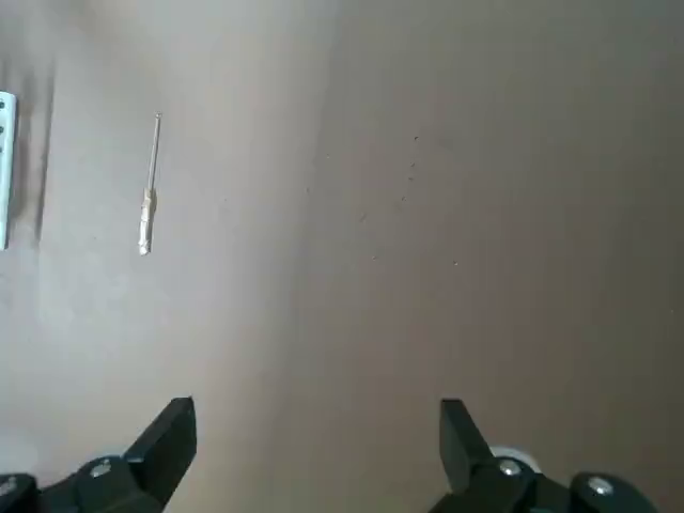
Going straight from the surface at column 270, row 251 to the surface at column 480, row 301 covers 30.4 cm.
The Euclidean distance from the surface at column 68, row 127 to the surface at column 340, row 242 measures 41.4 cm.
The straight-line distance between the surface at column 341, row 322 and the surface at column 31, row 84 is 54.5 cm.
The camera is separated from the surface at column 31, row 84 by 57.1 cm.
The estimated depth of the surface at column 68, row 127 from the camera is 57.6 cm.
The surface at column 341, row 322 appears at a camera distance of 59.3 cm.
